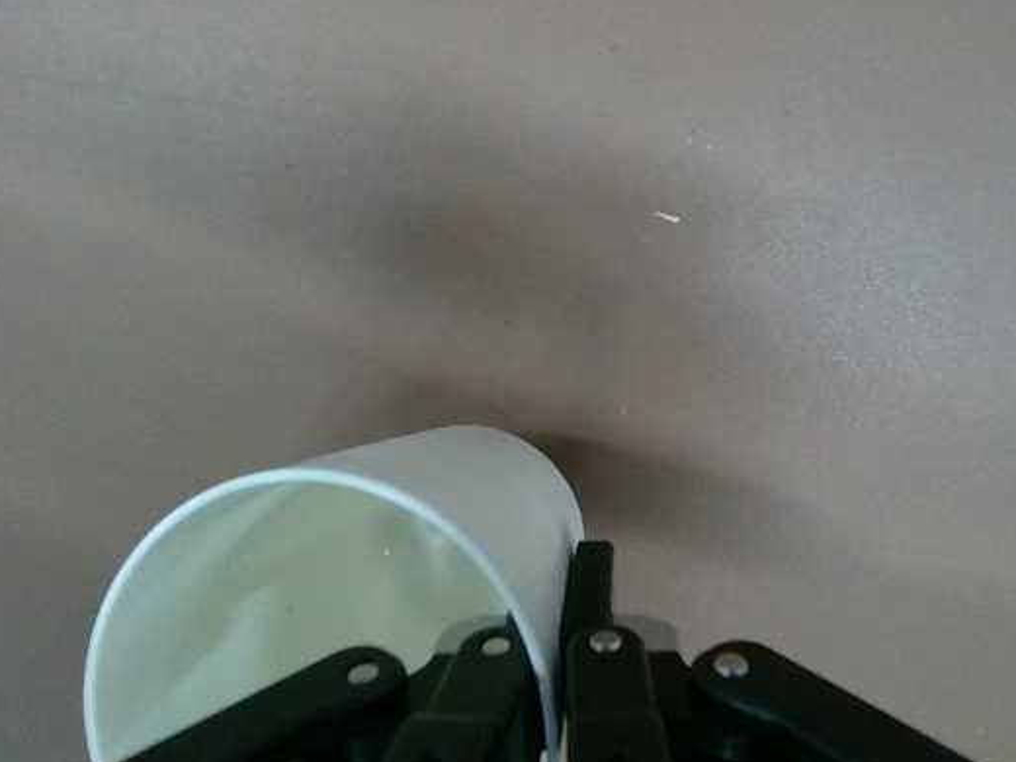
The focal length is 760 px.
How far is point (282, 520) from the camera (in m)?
0.163
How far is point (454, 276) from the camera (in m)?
0.203
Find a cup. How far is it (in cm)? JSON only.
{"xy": [385, 544], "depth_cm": 19.9}
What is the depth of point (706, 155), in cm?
19.7
